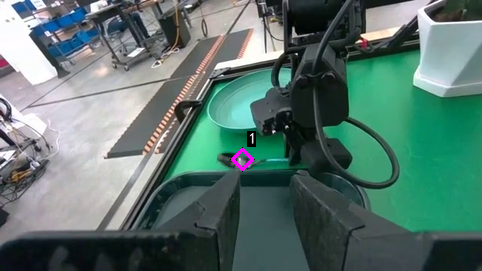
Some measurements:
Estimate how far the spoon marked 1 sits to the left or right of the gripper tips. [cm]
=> Left by 1.2 centimeters
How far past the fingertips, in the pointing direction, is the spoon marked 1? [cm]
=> 32.5 centimeters
